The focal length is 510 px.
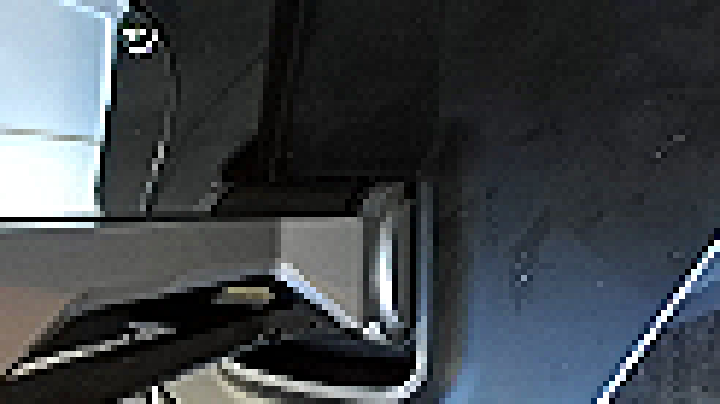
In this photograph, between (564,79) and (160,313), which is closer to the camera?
(160,313)

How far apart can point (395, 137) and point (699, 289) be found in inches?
10.96

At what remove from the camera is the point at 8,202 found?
2.298 ft

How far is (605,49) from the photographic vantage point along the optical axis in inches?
15.07

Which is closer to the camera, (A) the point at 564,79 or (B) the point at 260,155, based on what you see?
(A) the point at 564,79

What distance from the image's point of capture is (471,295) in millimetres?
401

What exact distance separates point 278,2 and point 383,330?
36.4cm

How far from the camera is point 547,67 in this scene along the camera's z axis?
402 mm

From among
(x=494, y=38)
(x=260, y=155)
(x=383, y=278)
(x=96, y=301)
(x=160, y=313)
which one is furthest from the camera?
(x=260, y=155)

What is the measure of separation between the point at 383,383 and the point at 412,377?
0.107 feet

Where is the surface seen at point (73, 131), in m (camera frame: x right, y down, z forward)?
(-0.412, -0.101, 0.763)

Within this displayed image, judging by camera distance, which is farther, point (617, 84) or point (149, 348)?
point (617, 84)

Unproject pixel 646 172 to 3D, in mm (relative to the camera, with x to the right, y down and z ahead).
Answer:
(210, -21, 359)

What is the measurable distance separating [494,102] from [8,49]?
0.649 m

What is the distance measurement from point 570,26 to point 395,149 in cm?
18.4

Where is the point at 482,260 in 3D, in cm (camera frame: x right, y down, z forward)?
(9.8, 4.7, 40.2)

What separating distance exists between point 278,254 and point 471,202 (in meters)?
0.185

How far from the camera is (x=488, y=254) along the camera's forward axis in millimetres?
400

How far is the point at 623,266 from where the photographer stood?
1.171 ft

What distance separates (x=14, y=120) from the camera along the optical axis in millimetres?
707

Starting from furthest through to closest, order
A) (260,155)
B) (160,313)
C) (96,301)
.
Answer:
(260,155) → (160,313) → (96,301)

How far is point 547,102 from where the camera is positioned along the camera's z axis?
399 millimetres

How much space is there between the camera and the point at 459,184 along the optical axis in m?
0.419
